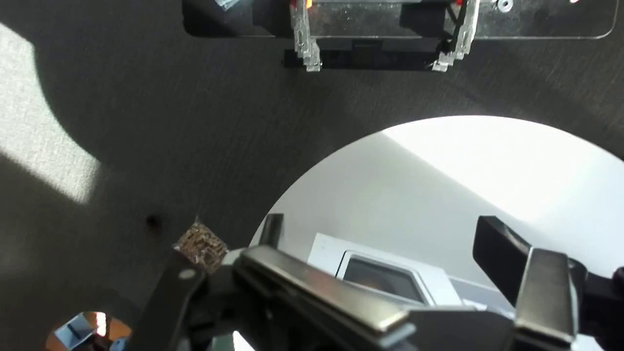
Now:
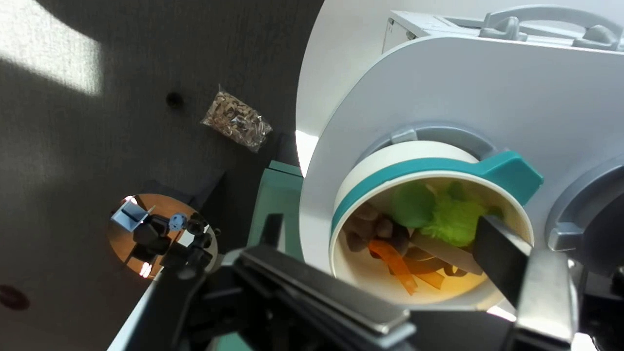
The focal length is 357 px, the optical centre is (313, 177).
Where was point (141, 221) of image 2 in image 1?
[83, 340]
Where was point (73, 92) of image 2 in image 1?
[63, 198]
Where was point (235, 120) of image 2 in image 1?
[203, 251]
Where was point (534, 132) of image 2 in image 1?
out of view
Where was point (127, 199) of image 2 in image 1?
[78, 315]
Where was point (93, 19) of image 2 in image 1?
[102, 143]
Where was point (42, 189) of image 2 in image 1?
[0, 281]
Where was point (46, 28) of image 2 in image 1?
[58, 142]
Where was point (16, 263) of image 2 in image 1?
out of view
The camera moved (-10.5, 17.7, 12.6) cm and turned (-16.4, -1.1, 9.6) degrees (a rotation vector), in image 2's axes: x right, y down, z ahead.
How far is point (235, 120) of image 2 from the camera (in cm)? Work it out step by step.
Same point in image 1: (203, 251)
Lens distortion: small
Without the rotation = (203, 251) rotated by (16.4, 1.1, -9.6) degrees = (218, 164)
Parallax in y = 164 - 120 = 44 px
Pixels from centre = 164 - 177 = -13 px
Depth = (focal length * move down - pixels from centre * move ahead) / parallax = (357 * 17.7 - (-13) * 12.6) / 44 = (6318.9 - (-163.8)) / 44 = 6482.7 / 44 = 147.3 cm
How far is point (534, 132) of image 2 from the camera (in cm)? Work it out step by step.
Same point in image 1: out of view, so can't triangulate
Depth by eye ~ 26.1 cm
